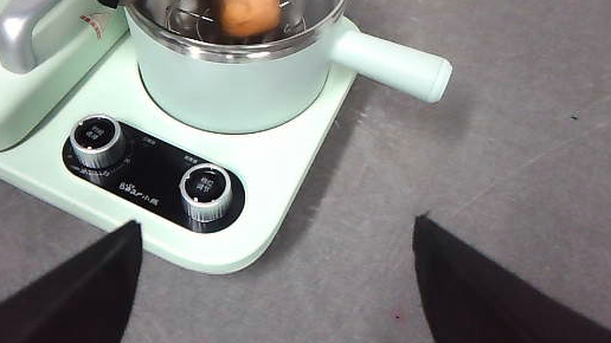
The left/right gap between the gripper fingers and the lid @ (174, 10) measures 8.0 cm to the left.
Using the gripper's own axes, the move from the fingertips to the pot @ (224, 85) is 3.5 cm to the left, 4.0 cm down and 22.4 cm forward.
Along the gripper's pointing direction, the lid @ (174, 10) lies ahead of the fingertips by 31.1 cm.
